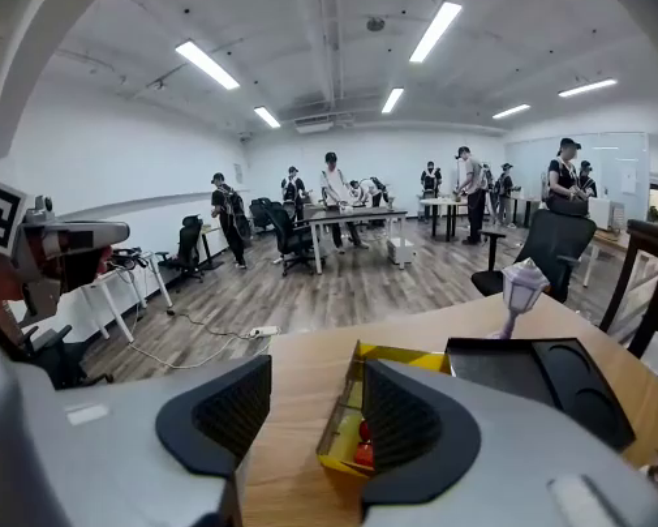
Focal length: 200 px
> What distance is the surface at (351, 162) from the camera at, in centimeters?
544.3 cm from the camera.
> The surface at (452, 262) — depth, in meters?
Close to 2.630 m.
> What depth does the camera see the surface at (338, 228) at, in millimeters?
Looks like 3446 mm.
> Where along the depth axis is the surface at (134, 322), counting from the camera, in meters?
Estimated at 1.808 m.
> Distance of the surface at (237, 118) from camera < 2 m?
No.
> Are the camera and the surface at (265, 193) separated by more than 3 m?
Yes.
